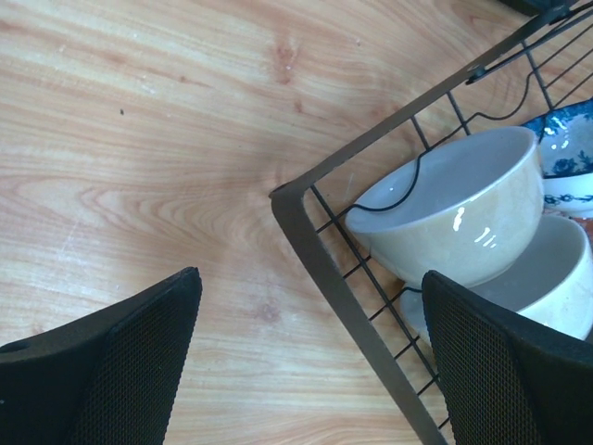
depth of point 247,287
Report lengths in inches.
10.4 inches

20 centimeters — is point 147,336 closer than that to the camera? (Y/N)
Y

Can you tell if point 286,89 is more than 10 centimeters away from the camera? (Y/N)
Y

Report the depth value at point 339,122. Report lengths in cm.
28.6 centimeters

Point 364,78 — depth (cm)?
29.2 centimeters

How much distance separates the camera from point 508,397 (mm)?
81 millimeters

